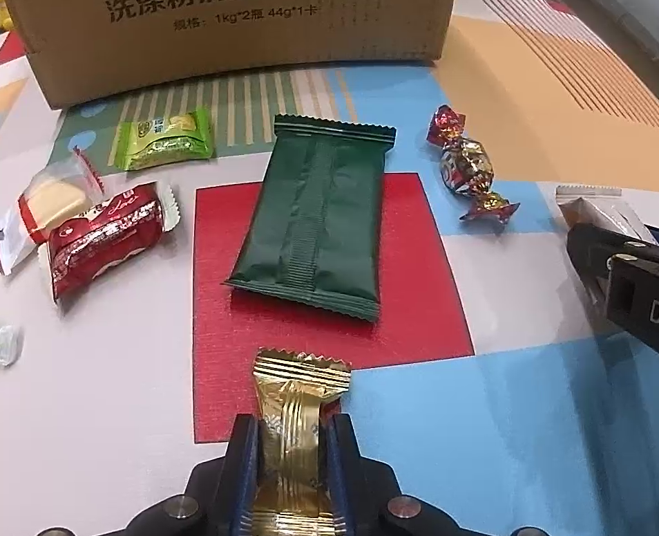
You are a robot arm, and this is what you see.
- From the camera's point of view, is the red pack at (107,244) or the gold foil snack at (297,438) farther away?
- Farther: the red pack
- Is it the case that the spot at pixel (537,145) is closer to the camera than the dark green pack at (314,216)? True or false?
- false
- Give me the depth of the spot at pixel (240,105). (in meters)
- Roughly 0.207 m from the viewpoint.
- At what distance from the camera does the twist-wrapped foil candy at (470,168) appear in meters?
- Approximately 0.166 m.
